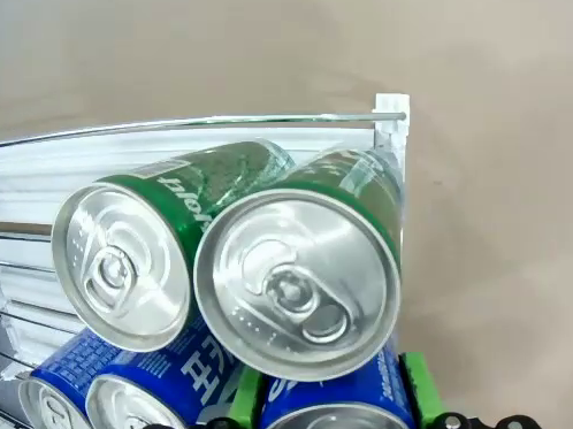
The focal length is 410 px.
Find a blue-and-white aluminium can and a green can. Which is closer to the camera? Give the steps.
Blue-and-white aluminium can: pixel (53, 391), depth ≈ 12.5 cm
Green can: pixel (296, 273), depth ≈ 9.9 cm
Compare the depths: 9.9 < 12.5
Answer: green can
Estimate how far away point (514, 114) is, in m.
0.21
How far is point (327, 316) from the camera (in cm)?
10.3
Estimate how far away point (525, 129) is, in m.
0.21
